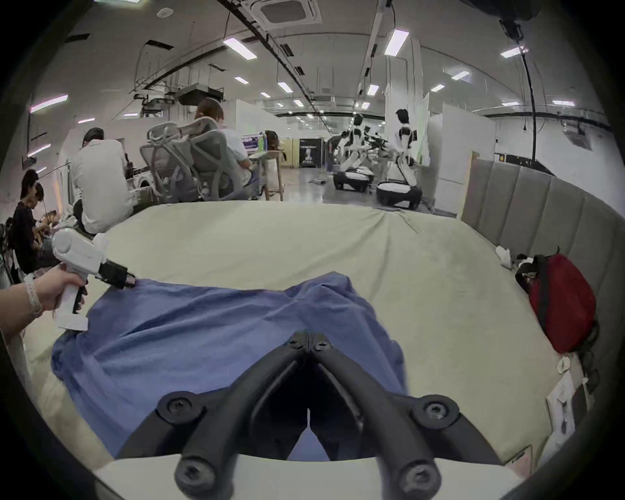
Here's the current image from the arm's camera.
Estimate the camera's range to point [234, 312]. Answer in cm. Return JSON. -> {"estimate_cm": 27.8}
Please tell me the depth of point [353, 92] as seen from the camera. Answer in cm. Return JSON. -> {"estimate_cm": 532.3}
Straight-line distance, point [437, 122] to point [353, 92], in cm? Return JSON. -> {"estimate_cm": 517.5}
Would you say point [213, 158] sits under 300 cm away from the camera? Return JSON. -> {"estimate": true}
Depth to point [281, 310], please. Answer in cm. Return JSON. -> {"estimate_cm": 27.6}
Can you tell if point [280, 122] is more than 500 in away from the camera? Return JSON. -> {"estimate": false}
